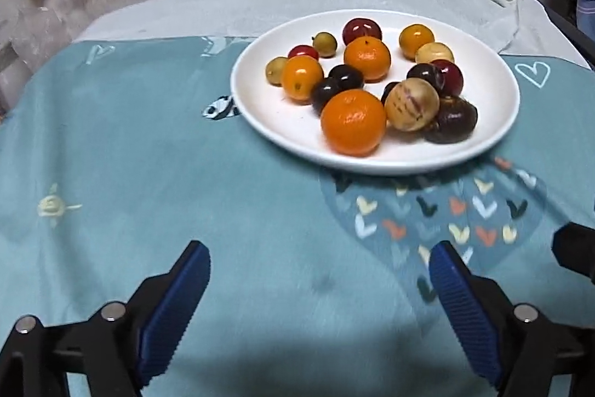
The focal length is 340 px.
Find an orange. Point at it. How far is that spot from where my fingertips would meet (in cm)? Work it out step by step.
Where the fingertips would meet: pixel (317, 242), depth: about 13.1 cm
Orange: pixel (353, 116), depth: about 22.4 cm
Forward = object depth - fingertip depth = 22.4 - 13.1 = 9.3 cm
Right of the fingertips: about 2.3 cm
Down from the fingertips: about -6.0 cm
Distance = sqrt(forward^2 + right^2 + down^2) = sqrt(9.3^2 + 2.3^2 + (-6.0)^2) = 11.3 cm
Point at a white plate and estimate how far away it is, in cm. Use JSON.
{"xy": [292, 126], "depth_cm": 27.2}
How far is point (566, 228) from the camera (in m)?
0.102
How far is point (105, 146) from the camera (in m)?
0.271
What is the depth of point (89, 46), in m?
0.447
